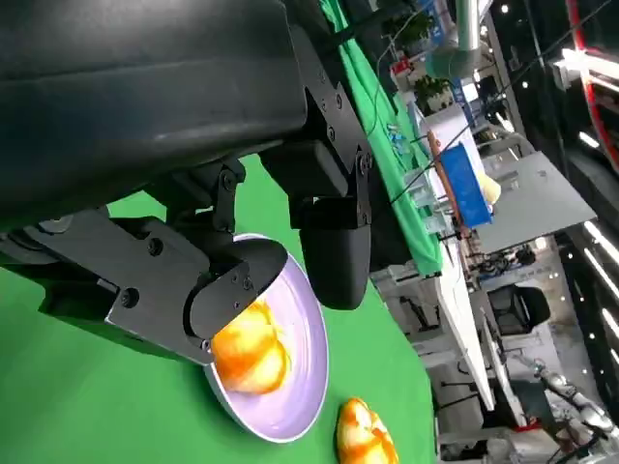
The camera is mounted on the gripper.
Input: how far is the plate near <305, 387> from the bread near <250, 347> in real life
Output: Just about 5.5 in.
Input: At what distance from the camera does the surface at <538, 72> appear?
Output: 181.1 in, roughly.
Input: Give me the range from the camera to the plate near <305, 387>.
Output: The depth is 16.0 in.
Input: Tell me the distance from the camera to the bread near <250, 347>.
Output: Approximately 11.6 in.
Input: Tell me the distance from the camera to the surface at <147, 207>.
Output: Somewhere near 12.3 in.
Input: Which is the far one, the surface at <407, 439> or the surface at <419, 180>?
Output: The surface at <419, 180>, by depth.
